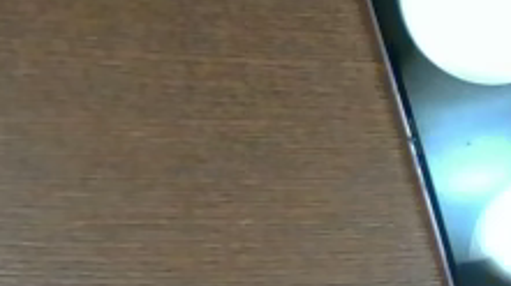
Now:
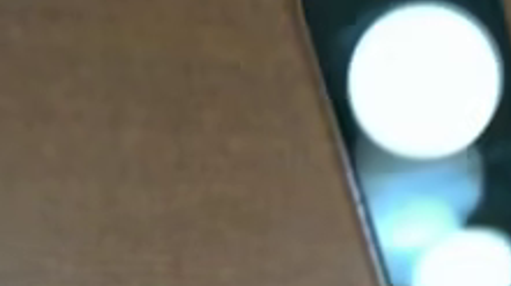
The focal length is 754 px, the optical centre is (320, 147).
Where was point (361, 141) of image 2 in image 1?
[413, 61]
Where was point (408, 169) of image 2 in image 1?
[471, 97]
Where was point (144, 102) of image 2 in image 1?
[139, 14]
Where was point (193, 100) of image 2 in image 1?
[200, 10]
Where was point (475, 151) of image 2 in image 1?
out of view
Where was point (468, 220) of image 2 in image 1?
out of view
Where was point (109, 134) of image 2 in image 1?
[97, 55]
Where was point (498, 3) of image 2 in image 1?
out of view
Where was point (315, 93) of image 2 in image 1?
out of view
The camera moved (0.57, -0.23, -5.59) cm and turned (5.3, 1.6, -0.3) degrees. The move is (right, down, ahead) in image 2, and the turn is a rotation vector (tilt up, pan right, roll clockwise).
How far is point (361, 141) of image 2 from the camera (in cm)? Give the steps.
Match in image 1: (413, 61)
Lens distortion: small
Without the rotation = (413, 61) rotated by (-5.3, -1.6, 0.3) degrees = (391, 132)
Disparity in x = 391 − 361 = 30 px
Pixels from centre = 391 − 320 = 71 px
Depth = (focal length × move right − pixels from centre × move ahead) ÷ disparity = (754 × 0.57 − 71 × (-5.59)) ÷ 30 = (429.78 − (-396.89)) ÷ 30 = 826.67 ÷ 30 = 27.6 cm
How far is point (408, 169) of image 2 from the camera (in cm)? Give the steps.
Match in image 1: (471, 97)
Lens distortion: small
Without the rotation = (471, 97) rotated by (-5.3, -1.6, 0.3) degrees = (449, 168)
Disparity in x = 449 − 408 = 41 px
Pixels from centre = 449 − 320 = 129 px
Depth = (focal length × move right − pixels from centre × move ahead) ÷ disparity = (754 × 0.57 − 129 × (-5.59)) ÷ 41 = (429.78 − (-721.11)) ÷ 41 = 1150.89 ÷ 41 = 28.1 cm
